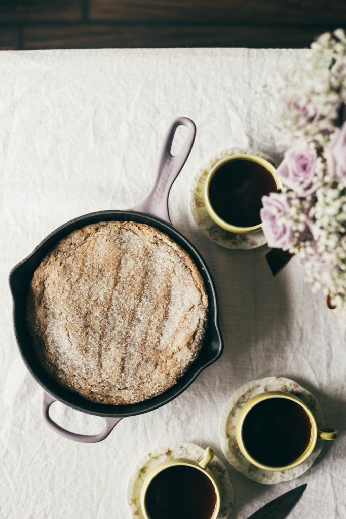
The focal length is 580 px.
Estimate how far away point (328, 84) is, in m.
0.542
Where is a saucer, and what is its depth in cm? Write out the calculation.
Pixel: (231, 429)
Edge pixels: (255, 480), (274, 376)
Size in pixels = √((274 − 255)² + (480 − 376)²) = 106 px
True size ≈ 13.9 cm
Depth = focal length × true size / size in pixels = 580 × 13.9 / 106 = 76.1 cm
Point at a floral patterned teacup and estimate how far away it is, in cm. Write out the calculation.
Pixel: (278, 431)
Edge pixels: (235, 427), (337, 435)
Size in pixels = √((337 − 235)² + (435 − 427)²) = 102 px
True size ≈ 12.9 cm
Depth = focal length × true size / size in pixels = 580 × 12.9 / 102 = 73.4 cm
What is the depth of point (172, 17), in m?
1.025
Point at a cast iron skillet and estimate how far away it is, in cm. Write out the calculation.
Pixel: (147, 216)
Edge pixels: (66, 436), (186, 117)
Size in pixels = √((186 − 66)² + (436 − 117)²) = 341 px
True size ≈ 42.2 cm
Depth = focal length × true size / size in pixels = 580 × 42.2 / 341 = 71.8 cm
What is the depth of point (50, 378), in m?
0.726
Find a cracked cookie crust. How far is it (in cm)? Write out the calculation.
Pixel: (117, 311)
Edge pixels: (108, 402), (125, 221)
Size in pixels = √((125 − 108)² + (402 − 221)²) = 182 px
True size ≈ 22.5 cm
Depth = focal length × true size / size in pixels = 580 × 22.5 / 182 = 71.7 cm
